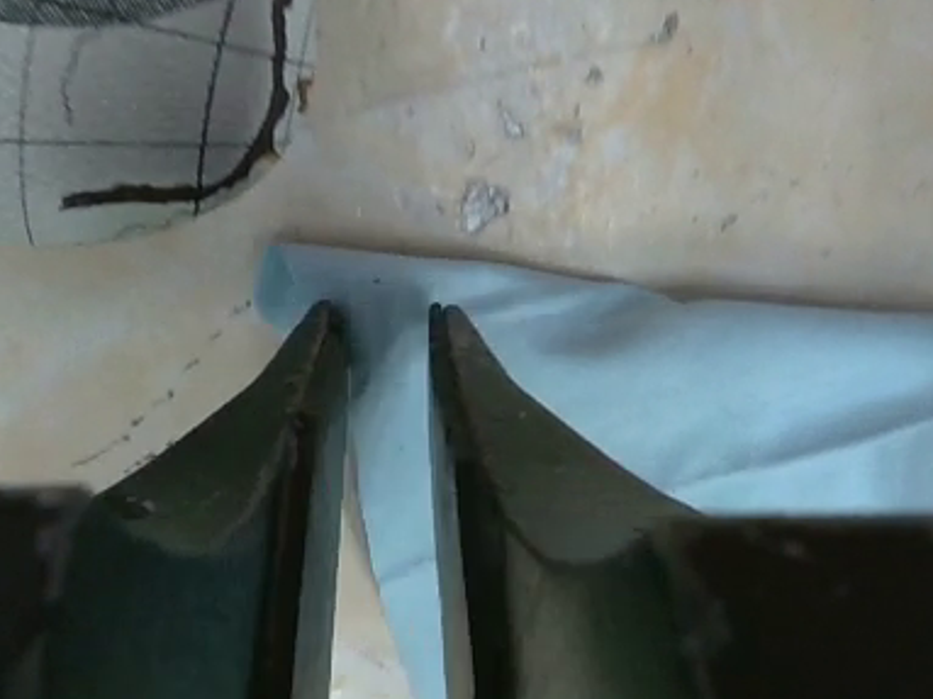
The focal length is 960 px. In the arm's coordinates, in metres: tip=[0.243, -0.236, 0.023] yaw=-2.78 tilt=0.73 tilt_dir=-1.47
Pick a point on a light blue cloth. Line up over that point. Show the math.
Light blue cloth: at (746, 407)
Going straight down, the gripper lands at: (377, 316)
Error right in the picture: about 0.068 m
Error up in the picture: about -0.023 m
Picture right, in the arm's axes = (cos(yaw), sin(yaw)) = (cos(-2.78), sin(-2.78)) = (-0.935, -0.354)
Picture up, in the arm's axes = (-sin(yaw), cos(yaw)) = (0.354, -0.935)
Move = error right * picture right + error up * picture up = 0.068 * (-0.935, -0.354) + (-0.023) * (0.354, -0.935) = (-0.072, -0.003) m
New position = tip + move = (0.243, -0.236) + (-0.072, -0.003) = (0.171, -0.239) m
Length of the move = sqrt((-0.072)^2 + (-0.003)^2) = 0.072 m
Lined up to begin with (within 0.02 m)? 0.072 >= 0.02, so no
